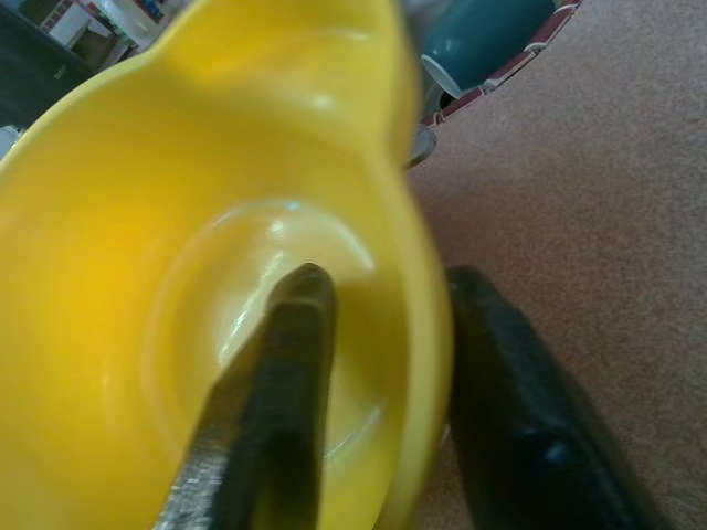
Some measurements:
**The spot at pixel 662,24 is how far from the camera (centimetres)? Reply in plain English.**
Seen from the camera, the spot at pixel 662,24 lies at a depth of 13.2 centimetres.

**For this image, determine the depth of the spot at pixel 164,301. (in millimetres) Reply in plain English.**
Relative to the camera, the spot at pixel 164,301 sits at a depth of 130 millimetres.

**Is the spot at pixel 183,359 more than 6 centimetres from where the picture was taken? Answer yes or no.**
Yes

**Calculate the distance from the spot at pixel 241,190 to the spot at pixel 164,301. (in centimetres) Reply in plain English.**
The distance of the spot at pixel 241,190 from the spot at pixel 164,301 is about 4.0 centimetres.

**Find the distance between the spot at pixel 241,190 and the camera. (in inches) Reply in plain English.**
The spot at pixel 241,190 has a depth from the camera of 4.9 inches.

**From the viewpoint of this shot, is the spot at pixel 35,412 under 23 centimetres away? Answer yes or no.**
Yes

